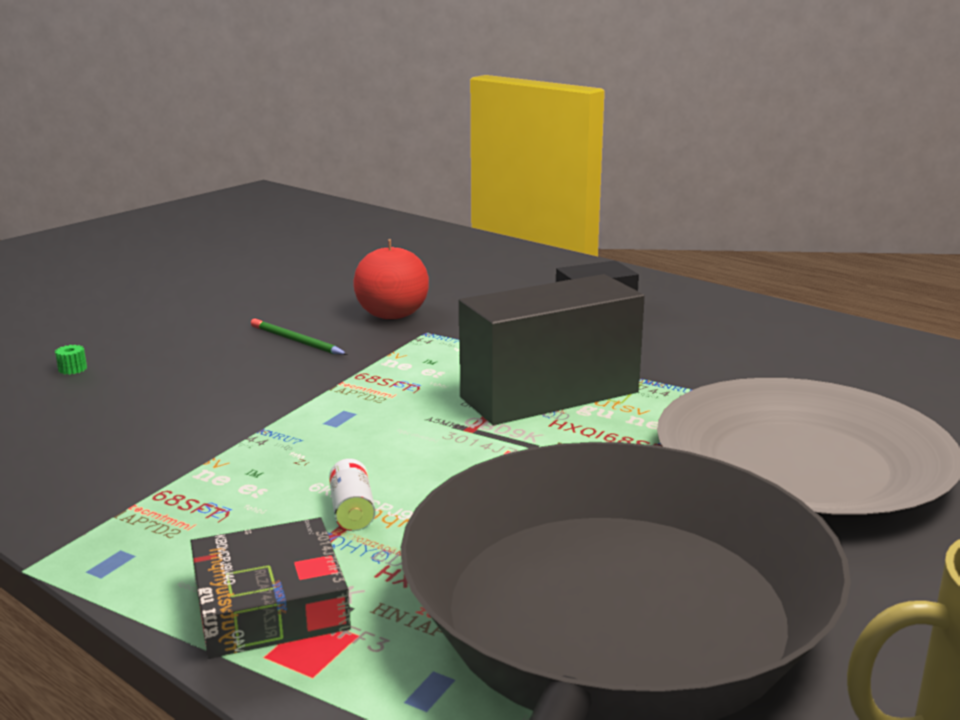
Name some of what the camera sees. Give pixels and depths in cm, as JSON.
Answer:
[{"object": "plate", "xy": [818, 442], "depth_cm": 77.9}, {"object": "box", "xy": [269, 587], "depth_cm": 57.4}]

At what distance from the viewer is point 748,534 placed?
2.108 feet

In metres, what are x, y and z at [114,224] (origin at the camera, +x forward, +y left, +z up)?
(1.342, 0.460, 0.171)

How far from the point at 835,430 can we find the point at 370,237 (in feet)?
2.17

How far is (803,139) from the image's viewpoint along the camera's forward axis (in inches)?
148.13

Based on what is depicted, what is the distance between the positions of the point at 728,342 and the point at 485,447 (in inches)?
11.86

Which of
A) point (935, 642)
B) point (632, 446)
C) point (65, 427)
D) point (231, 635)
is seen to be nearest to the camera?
point (935, 642)

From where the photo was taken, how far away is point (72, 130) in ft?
12.87

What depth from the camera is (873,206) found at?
3839mm

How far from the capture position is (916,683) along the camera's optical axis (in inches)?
21.41

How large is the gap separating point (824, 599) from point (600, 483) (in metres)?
0.17

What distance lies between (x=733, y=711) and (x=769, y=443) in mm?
293

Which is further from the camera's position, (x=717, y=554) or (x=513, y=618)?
(x=717, y=554)

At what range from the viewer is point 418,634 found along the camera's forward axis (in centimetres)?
58.2

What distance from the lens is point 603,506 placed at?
0.69 meters

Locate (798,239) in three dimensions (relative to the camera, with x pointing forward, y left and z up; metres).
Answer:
(3.904, -1.166, 0.441)

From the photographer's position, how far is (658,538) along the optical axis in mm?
662

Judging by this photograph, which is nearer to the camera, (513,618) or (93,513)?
(513,618)
